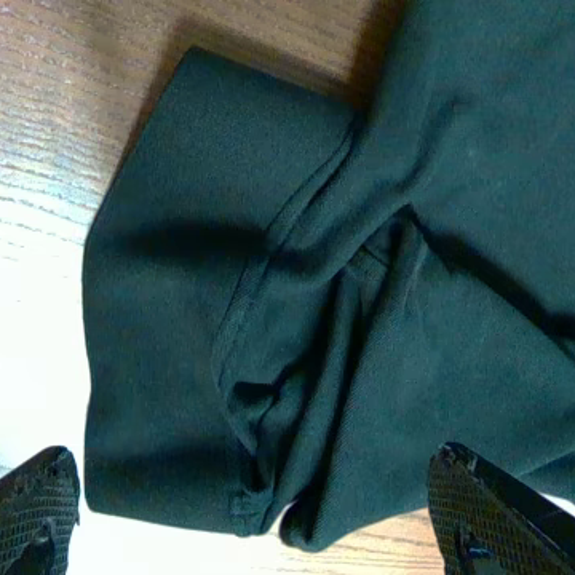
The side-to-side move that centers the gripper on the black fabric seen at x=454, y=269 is 9 cm right.
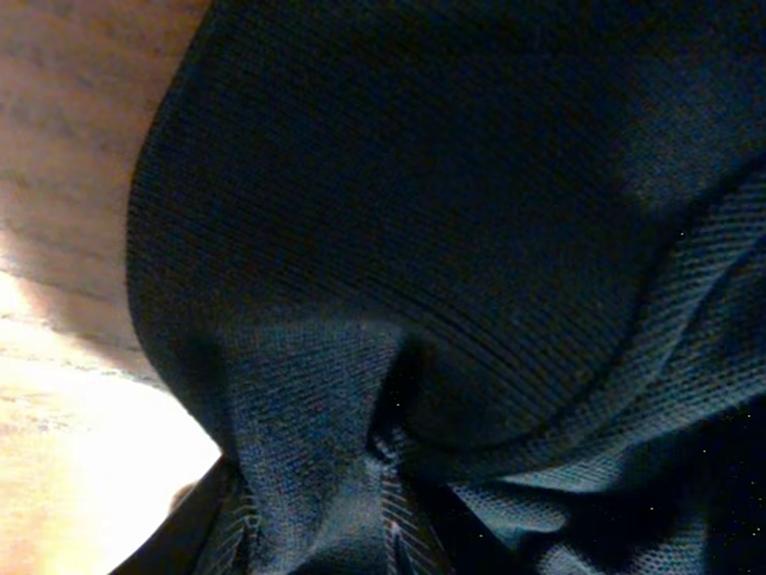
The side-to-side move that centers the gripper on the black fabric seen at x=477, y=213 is 2 cm right.
